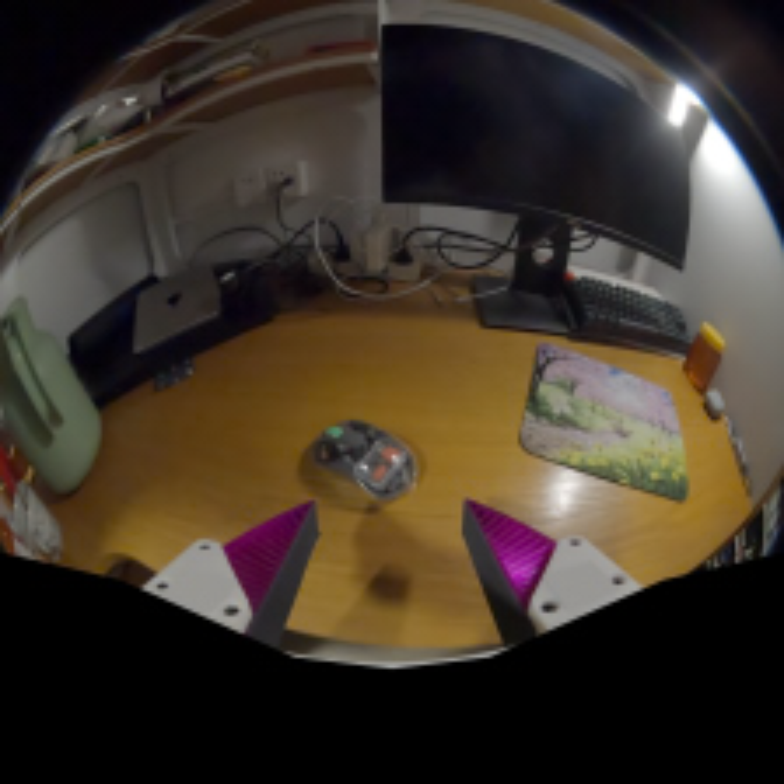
- To end up at the keyboard near (603, 313), should the mouse be nudged left or right?
a: left b: right
- b
- Toward the keyboard near (603, 313) in the image: is the mouse moved up or down?
a: up b: down
- a
- Which horizontal direction does the dark monitor take toward the mouse in this image, right or left?
a: left b: right
- a
